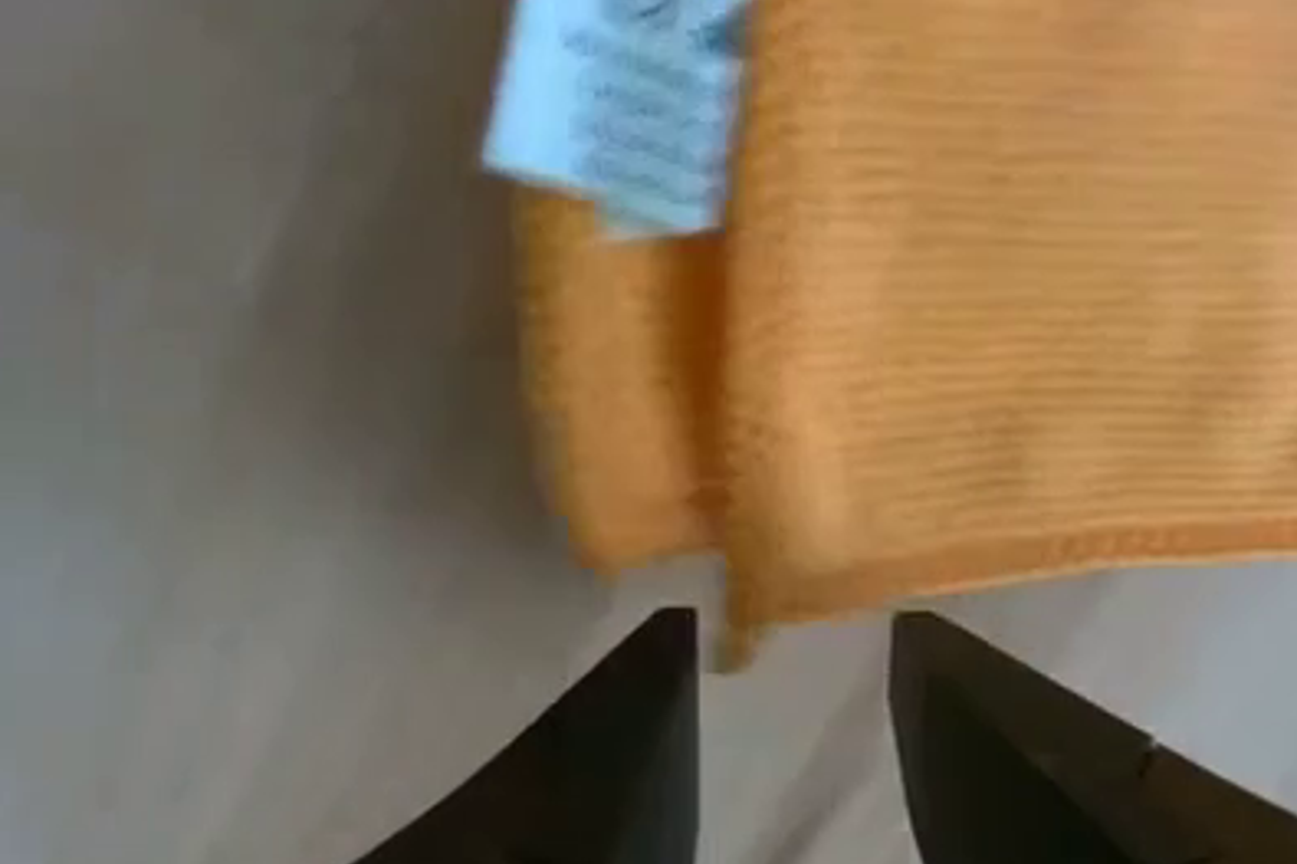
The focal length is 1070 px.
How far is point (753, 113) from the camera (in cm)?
8.5
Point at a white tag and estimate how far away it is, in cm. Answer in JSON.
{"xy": [632, 64], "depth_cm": 7.9}
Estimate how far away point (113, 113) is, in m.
0.083
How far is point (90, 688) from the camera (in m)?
0.104
